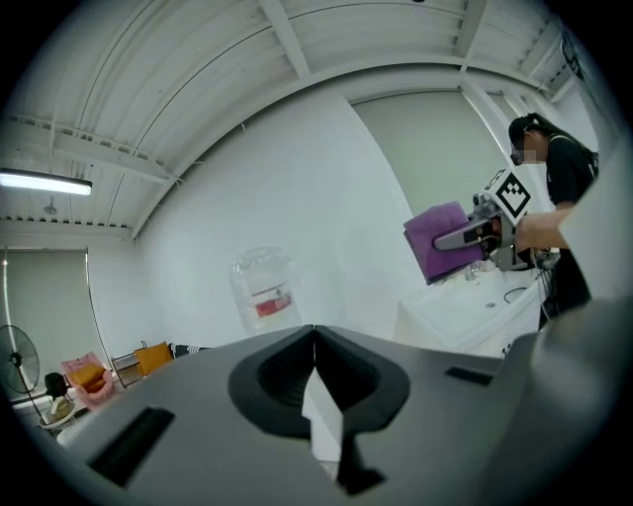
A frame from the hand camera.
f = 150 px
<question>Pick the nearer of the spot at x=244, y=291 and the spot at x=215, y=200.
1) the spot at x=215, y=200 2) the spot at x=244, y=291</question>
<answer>2)</answer>
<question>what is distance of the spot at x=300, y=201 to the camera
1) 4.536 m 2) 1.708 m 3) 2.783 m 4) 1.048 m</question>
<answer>4)</answer>
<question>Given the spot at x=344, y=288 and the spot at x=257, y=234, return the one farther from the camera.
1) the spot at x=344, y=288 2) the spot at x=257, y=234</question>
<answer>2)</answer>
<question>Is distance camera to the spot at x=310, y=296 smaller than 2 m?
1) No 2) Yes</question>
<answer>2)</answer>
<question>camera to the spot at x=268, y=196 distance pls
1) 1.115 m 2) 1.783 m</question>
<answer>1)</answer>
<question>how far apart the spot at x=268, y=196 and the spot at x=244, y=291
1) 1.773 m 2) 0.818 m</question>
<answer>2)</answer>
